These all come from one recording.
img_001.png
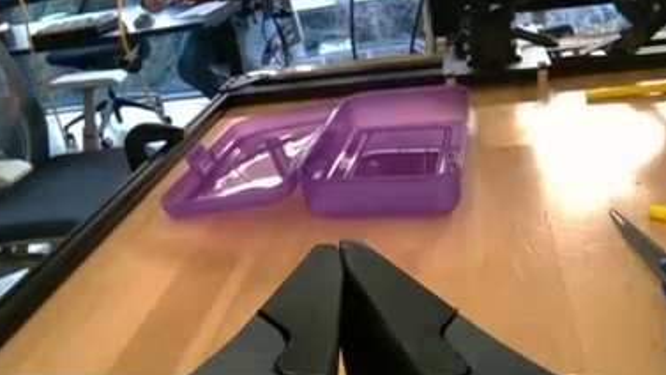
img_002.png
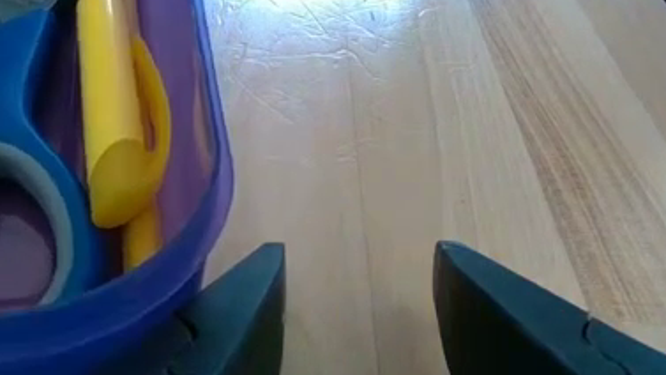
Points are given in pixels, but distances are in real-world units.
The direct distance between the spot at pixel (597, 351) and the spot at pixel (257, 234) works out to 8.0 centimetres.
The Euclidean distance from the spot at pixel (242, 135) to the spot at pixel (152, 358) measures 9.7 centimetres.
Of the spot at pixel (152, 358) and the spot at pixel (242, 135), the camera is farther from the spot at pixel (242, 135).
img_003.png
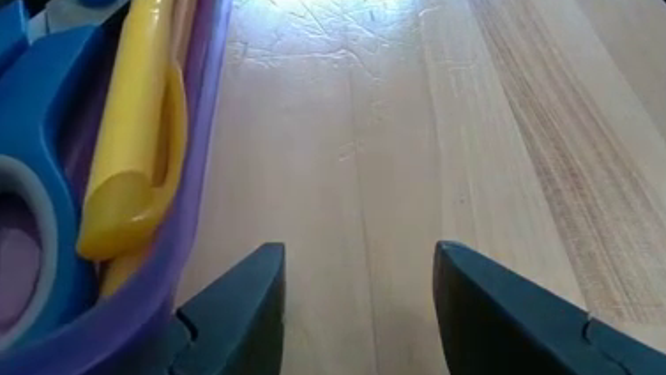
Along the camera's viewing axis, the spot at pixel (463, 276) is 9.0 centimetres out.
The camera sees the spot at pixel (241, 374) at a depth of 6.8 centimetres.
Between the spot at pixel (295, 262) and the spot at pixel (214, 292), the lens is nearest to the spot at pixel (214, 292).
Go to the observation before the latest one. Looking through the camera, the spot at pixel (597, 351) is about 6.7 centimetres away.
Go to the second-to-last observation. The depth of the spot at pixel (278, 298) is 9.0 centimetres.
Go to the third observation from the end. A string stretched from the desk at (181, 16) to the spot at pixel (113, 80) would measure 52.0 centimetres.
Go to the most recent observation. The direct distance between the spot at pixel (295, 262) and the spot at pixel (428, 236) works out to 4.1 centimetres.
